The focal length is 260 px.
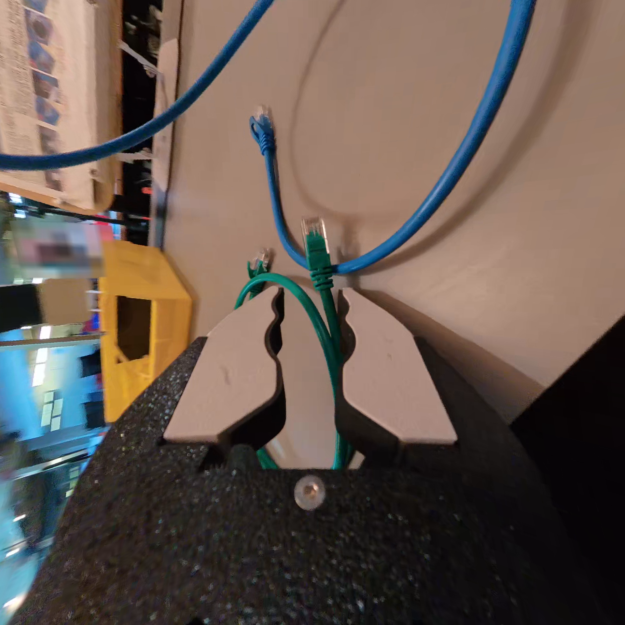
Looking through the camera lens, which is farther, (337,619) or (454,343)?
(454,343)

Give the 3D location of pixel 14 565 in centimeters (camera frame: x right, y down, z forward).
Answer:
(-472.2, 401.5, 415.5)

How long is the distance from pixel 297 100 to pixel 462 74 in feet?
0.382

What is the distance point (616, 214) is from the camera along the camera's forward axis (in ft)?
0.231

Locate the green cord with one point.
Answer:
(318, 325)

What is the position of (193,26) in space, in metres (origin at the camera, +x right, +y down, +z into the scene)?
(-0.156, -0.374, 0.343)

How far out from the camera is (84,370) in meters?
3.597

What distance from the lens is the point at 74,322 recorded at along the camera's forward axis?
5.706 feet

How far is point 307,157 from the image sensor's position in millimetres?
171

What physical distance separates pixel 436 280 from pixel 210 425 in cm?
9.7

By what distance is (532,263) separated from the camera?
0.276 feet

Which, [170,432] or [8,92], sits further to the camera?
[8,92]

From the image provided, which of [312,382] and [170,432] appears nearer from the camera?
[170,432]

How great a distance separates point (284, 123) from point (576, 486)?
0.239 meters

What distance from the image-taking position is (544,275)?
0.082 meters

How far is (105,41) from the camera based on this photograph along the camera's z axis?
0.325 meters

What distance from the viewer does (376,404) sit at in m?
0.070

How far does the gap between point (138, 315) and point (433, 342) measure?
50.2cm
